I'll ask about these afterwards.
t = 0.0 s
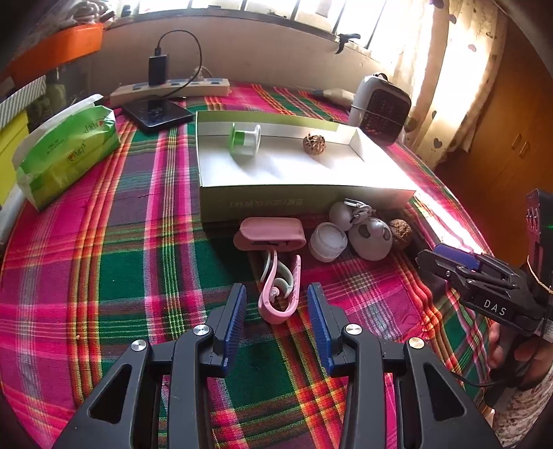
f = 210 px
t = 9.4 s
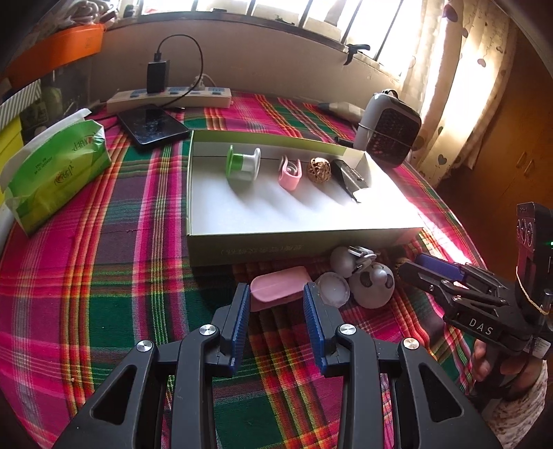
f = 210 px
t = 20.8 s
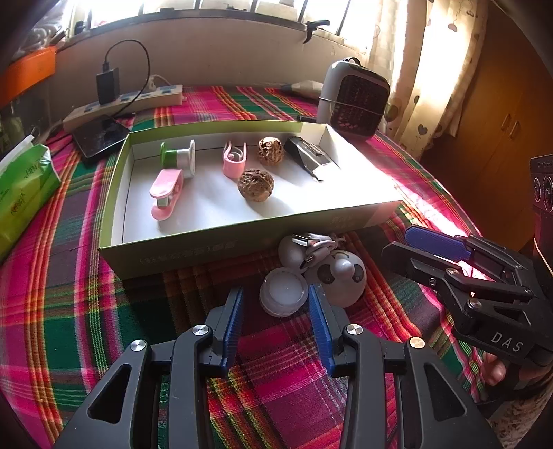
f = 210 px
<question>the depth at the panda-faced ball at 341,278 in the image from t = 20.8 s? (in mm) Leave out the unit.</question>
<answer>131</answer>
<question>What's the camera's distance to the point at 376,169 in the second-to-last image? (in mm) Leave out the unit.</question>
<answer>267</answer>
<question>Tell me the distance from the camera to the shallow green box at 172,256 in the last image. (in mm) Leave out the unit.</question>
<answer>114</answer>
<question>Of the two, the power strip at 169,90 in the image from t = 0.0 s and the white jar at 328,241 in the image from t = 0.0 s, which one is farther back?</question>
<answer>power strip</answer>
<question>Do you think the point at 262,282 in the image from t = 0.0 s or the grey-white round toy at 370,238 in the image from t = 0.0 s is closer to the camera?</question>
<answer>point at 262,282 in the image from t = 0.0 s</answer>
